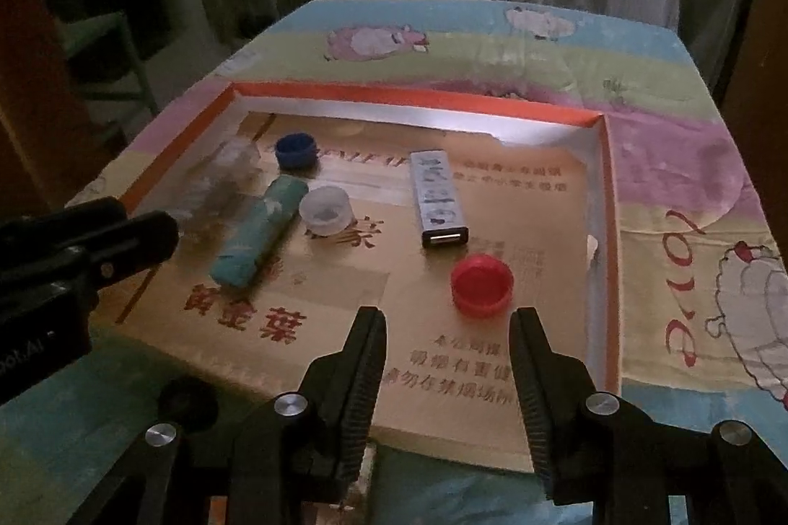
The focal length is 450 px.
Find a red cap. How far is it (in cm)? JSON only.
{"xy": [481, 283], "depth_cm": 21.6}
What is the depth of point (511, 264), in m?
0.234
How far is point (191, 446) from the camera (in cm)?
6.4
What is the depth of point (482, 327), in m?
0.208
